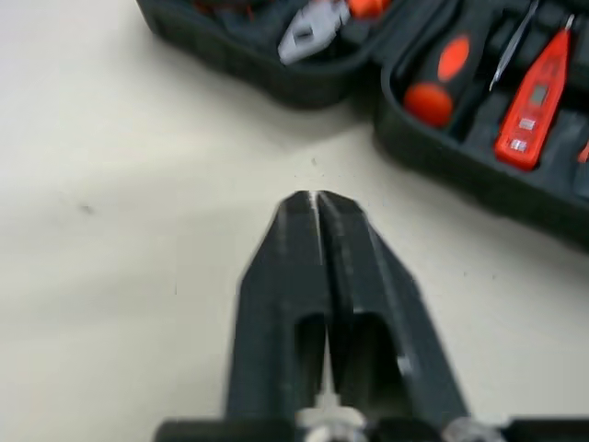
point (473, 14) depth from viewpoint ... 18.0 centimetres
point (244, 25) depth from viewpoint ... 18.0 centimetres
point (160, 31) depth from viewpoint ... 19.7 centimetres
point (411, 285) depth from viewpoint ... 6.5 centimetres
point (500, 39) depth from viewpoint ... 18.0 centimetres
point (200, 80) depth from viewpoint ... 18.6 centimetres
